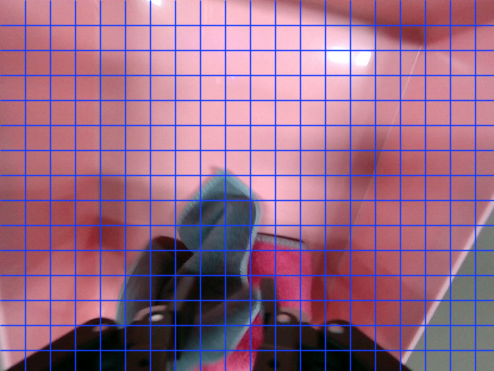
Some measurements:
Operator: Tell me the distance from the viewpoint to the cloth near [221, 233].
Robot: ~21.1cm
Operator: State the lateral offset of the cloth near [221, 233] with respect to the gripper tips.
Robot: 0.8cm to the left
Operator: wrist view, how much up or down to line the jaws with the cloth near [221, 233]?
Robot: 2.2cm up
